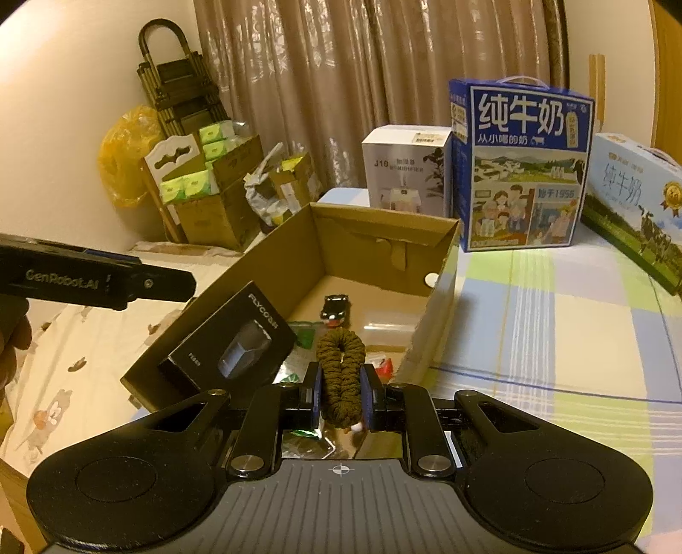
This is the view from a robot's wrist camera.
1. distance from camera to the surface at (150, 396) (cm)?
24.8 cm.
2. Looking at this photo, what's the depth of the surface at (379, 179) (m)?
0.502 m.
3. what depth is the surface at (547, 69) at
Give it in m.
0.844 m.
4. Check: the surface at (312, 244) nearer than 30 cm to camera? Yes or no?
No.
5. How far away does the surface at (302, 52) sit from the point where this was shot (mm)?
1271 mm.
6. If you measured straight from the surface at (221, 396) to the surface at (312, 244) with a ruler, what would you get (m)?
0.391 m.
